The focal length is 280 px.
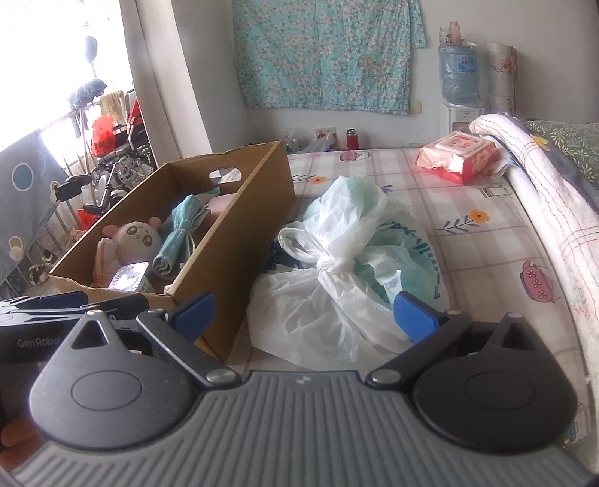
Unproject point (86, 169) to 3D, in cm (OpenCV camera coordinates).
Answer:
(-215.2, -60.3, 209.8)

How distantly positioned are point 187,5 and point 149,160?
1225 mm

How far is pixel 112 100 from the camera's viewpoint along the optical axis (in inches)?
89.32

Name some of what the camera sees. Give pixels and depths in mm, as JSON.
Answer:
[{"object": "pink wipes pack", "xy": [459, 156], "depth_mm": 476}, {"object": "open cardboard box", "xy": [262, 202], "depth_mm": 419}, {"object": "folded quilt", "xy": [543, 195], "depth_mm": 331}, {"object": "rolled teal towel", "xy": [180, 232], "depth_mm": 425}, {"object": "pink plush toy", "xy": [137, 236], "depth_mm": 415}]

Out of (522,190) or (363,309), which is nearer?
(363,309)

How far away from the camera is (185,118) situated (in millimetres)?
1631

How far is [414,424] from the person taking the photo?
0.041m

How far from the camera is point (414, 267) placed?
24.8 centimetres

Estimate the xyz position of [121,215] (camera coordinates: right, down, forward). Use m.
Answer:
(-0.350, -0.030, 0.452)

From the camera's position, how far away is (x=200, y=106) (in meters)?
1.581

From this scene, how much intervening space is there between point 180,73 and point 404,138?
5.188 ft

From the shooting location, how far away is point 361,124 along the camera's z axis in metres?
1.904

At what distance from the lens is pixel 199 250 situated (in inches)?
10.46

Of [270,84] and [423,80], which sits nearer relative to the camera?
[423,80]

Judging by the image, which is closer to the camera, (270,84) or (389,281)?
(389,281)

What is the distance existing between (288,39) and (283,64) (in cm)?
19.8

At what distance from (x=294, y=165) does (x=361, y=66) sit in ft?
4.598

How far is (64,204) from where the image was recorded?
1.869m
